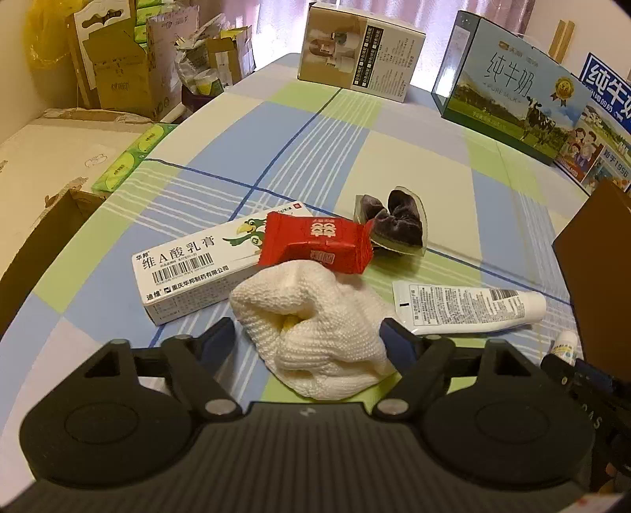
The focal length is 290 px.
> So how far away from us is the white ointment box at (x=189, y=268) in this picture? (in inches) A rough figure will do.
6 inches.
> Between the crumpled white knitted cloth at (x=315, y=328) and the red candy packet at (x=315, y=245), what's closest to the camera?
The crumpled white knitted cloth.
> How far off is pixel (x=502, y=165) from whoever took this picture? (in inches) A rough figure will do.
14 inches.
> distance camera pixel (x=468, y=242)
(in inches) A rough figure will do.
10 inches.
